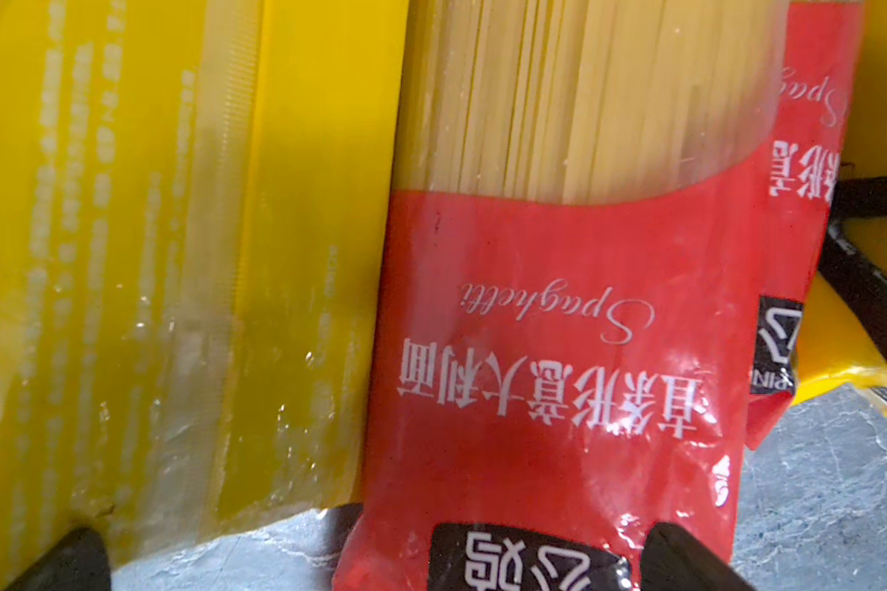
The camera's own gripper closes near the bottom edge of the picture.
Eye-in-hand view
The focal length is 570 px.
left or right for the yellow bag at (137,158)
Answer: I'd say left.
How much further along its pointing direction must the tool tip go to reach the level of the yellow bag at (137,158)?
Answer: 22 mm more.
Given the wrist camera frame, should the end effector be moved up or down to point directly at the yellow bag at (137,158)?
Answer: Shift up, then it points at the yellow bag at (137,158).
